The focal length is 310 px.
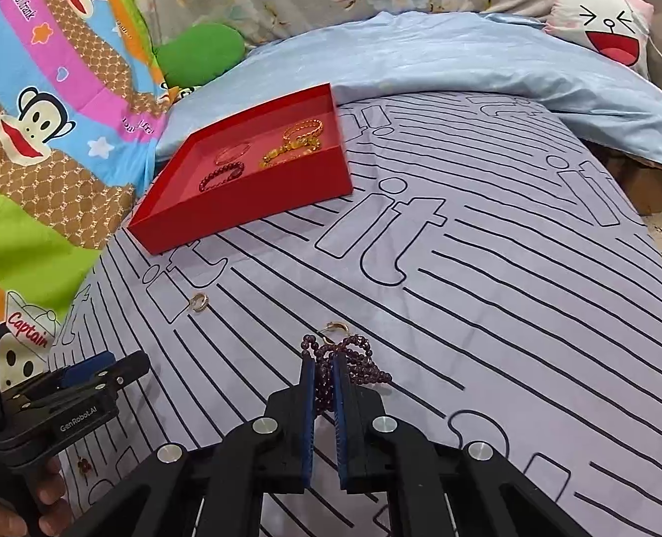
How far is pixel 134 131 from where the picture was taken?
1.851 feet

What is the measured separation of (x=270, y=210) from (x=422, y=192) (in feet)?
0.45

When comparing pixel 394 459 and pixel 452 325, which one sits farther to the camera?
pixel 452 325

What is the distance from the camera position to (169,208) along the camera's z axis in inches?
10.50

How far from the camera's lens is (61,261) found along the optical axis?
36.5 cm

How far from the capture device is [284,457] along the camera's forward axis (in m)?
0.06

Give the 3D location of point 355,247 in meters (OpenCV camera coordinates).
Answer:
(0.018, -0.016, 0.232)

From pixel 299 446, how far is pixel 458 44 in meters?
0.74

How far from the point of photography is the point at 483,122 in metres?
0.31

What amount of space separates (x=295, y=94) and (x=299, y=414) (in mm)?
447

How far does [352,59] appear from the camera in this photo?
1.698 feet

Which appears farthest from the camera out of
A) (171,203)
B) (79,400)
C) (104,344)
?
(171,203)

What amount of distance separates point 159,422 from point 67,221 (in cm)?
45.3

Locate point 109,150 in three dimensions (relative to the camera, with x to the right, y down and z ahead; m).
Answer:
(-0.454, -0.255, 0.483)

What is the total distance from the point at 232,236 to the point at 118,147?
47.7 centimetres

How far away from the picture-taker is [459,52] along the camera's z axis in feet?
1.46

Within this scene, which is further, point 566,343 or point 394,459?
point 566,343

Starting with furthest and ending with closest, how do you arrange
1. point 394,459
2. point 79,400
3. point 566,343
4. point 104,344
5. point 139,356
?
point 104,344
point 139,356
point 566,343
point 79,400
point 394,459

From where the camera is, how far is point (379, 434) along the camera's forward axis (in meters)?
0.07

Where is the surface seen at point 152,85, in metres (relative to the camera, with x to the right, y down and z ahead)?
(-0.516, -0.551, 0.675)

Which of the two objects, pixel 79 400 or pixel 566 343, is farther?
pixel 566 343

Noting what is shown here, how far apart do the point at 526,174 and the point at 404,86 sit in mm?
253

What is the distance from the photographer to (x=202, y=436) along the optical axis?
0.17 meters
